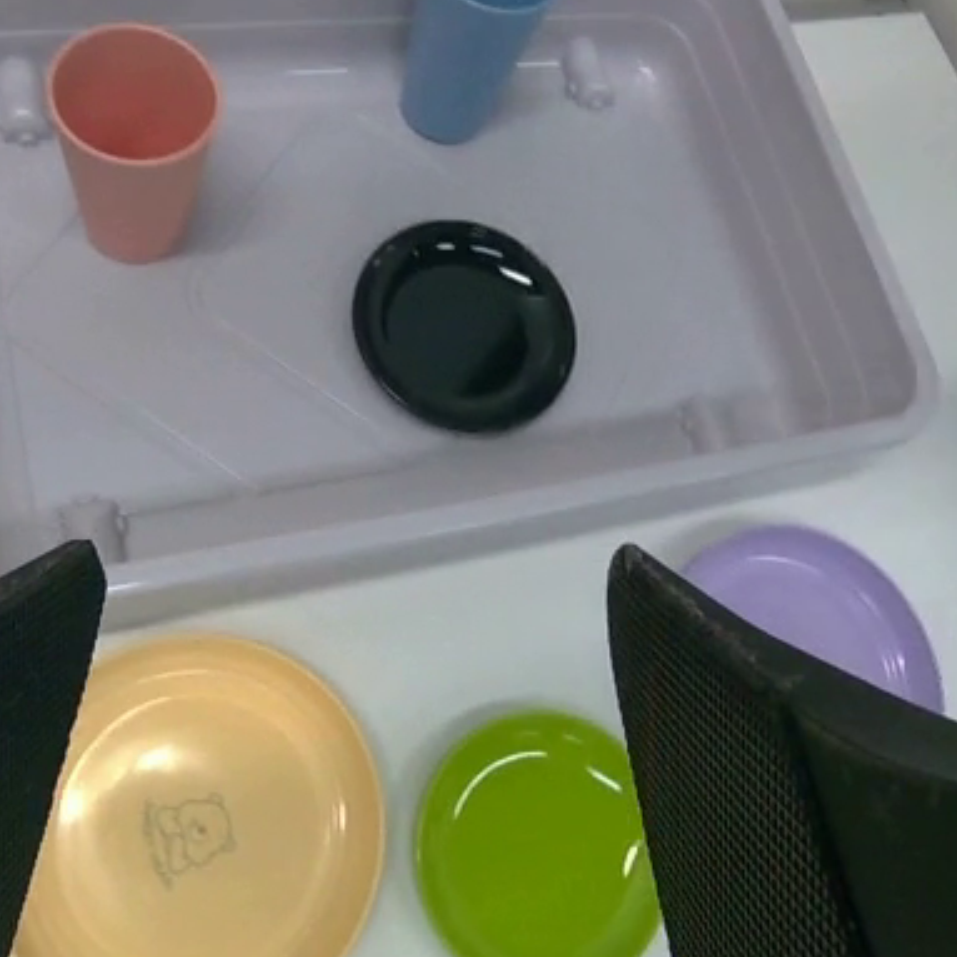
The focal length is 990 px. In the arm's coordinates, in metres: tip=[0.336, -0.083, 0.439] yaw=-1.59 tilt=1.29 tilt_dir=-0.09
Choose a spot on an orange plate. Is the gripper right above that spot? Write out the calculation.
Orange plate: pixel (201, 828)
Where the gripper would land: (198, 776)
Gap right in the image ≈ 0.003 m
Gap up in the image ≈ -0.025 m
Image right, in the arm's axes = (cos(yaw), sin(yaw)) = (cos(-1.59), sin(-1.59)) = (-0.019, -1.000)
Image up, in the arm's axes = (-sin(yaw), cos(yaw)) = (1.000, -0.019)
Move = gap right · image right + gap up · image up = 0.003 · (-0.019, -1.000) + (-0.025) · (1.000, -0.019) = (-0.025, -0.003) m
New position = tip + move = (0.336, -0.083) + (-0.025, -0.003) = (0.311, -0.086) m
Distance to move = √((-0.025)² + (-0.003)²) = 0.025 m
Lined up (within 0.02 m)? 0.025 ≥ 0.02, so no
